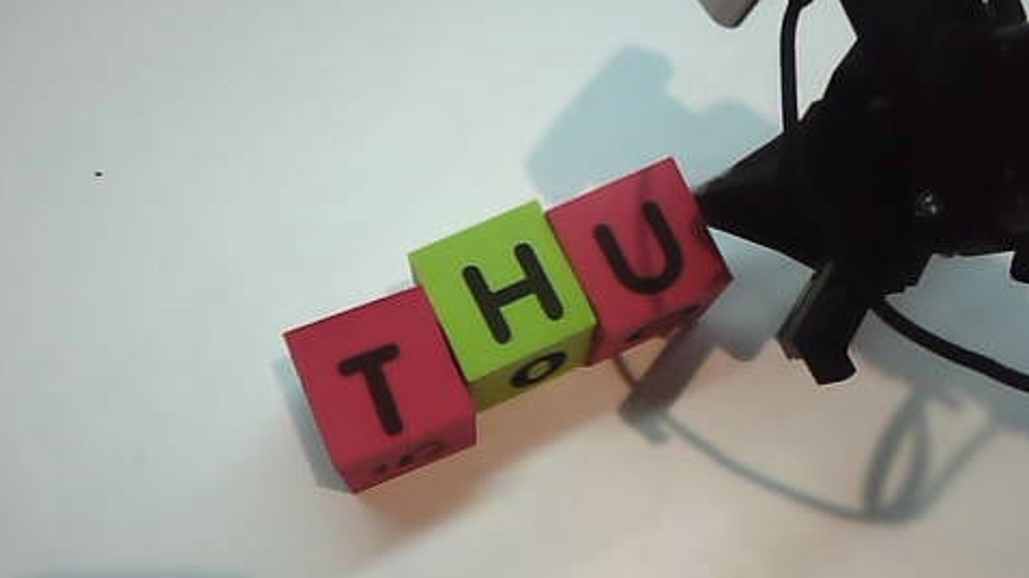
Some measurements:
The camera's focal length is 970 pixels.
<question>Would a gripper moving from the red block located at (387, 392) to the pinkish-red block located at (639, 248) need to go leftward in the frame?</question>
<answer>no</answer>
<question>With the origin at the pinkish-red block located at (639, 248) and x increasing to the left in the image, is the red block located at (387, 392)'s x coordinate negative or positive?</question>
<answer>positive</answer>
